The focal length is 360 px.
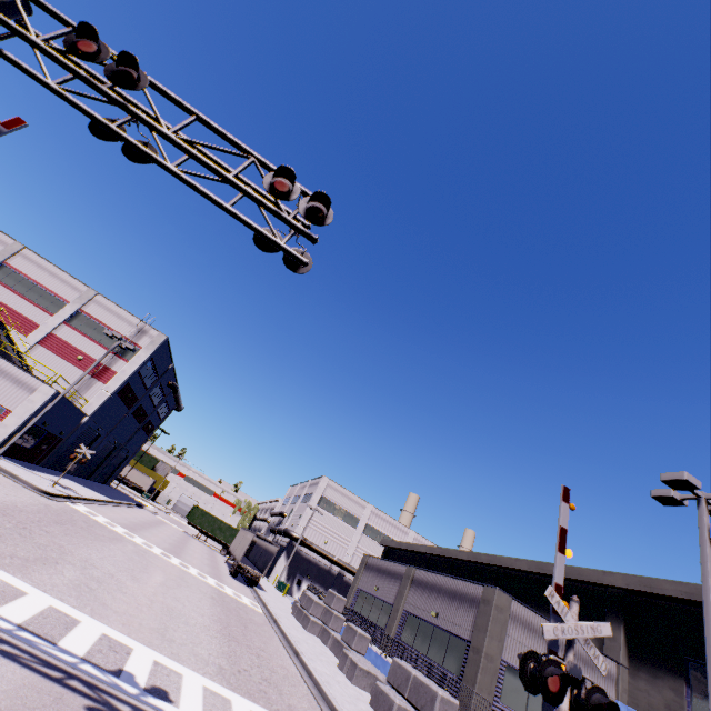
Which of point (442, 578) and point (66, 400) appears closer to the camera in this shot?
point (442, 578)

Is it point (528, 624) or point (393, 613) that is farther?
point (393, 613)

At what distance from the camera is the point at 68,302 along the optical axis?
34844 mm

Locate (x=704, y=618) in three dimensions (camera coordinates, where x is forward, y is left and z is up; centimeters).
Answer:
(899, -884, -665)

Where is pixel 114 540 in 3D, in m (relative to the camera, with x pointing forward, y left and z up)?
(19.62, 13.28, -10.21)

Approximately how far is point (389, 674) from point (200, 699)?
38.9 feet

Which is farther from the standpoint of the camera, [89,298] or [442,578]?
[89,298]

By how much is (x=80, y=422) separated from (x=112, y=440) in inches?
448

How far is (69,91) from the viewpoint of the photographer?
287 inches

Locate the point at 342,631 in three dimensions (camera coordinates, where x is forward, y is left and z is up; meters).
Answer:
(24.19, 0.87, -18.78)

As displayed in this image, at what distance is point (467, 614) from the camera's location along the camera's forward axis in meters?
18.1

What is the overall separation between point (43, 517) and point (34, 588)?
30.5 ft

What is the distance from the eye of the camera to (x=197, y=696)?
8.33 meters

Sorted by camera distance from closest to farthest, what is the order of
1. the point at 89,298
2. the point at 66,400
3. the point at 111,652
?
the point at 111,652
the point at 66,400
the point at 89,298

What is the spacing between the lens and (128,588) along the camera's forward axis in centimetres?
1305

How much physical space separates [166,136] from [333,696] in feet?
60.3

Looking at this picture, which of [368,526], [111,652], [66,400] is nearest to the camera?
[111,652]

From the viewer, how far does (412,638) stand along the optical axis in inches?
816

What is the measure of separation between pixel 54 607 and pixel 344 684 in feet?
43.5

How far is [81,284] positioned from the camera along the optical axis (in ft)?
118

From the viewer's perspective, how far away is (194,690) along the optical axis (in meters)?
8.52

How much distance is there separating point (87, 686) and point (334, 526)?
48.6 m

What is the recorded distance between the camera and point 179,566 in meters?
23.1
